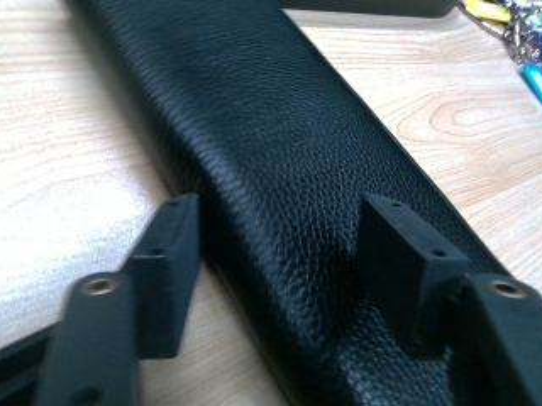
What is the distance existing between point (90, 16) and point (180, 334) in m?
0.112

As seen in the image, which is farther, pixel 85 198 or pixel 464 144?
pixel 464 144

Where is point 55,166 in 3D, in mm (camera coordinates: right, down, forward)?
(-65, -11, 105)

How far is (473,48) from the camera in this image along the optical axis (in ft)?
0.949

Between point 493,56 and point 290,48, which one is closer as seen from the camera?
point 290,48

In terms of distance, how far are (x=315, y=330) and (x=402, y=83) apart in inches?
6.99

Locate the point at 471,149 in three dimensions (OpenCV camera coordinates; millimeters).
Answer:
(110, -29, 209)

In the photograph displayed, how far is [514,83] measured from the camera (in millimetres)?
283

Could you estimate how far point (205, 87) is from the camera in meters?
0.109

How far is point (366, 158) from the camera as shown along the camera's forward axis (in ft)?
0.409

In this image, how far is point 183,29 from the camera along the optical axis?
0.122 m

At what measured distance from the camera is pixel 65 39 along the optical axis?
131 millimetres

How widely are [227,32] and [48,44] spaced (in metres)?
0.065

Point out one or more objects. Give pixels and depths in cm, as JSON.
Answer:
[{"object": "case", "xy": [283, 127], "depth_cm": 11.4}]

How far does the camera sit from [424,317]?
7.3 centimetres

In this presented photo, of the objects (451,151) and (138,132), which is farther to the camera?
(451,151)

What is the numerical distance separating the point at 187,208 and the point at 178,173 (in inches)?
0.65

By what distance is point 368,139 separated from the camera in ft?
0.433
